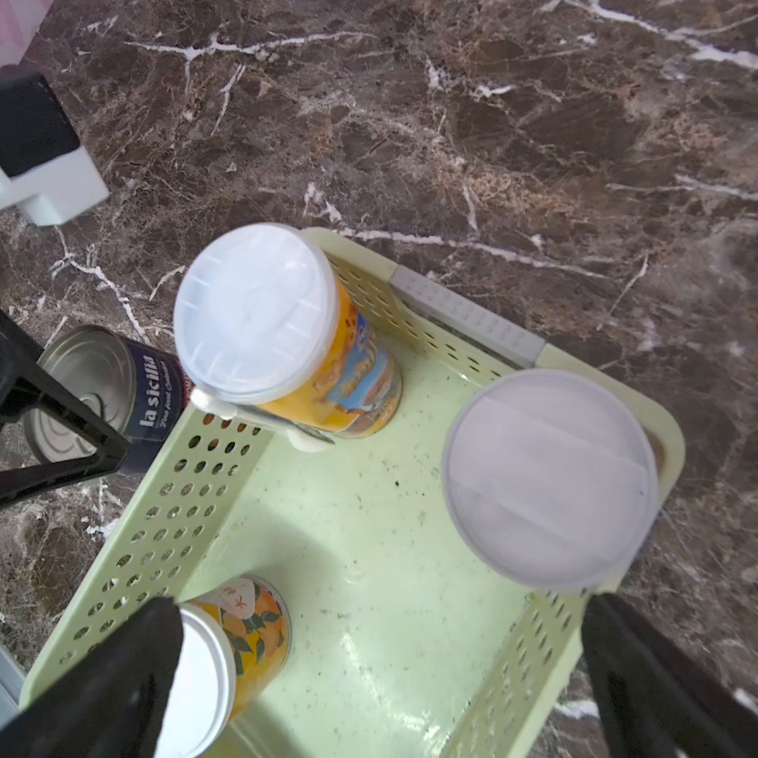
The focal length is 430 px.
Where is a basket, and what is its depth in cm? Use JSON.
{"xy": [433, 659], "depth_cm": 24.6}
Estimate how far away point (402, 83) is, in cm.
33.5
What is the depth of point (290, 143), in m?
0.356
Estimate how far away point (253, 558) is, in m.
0.289
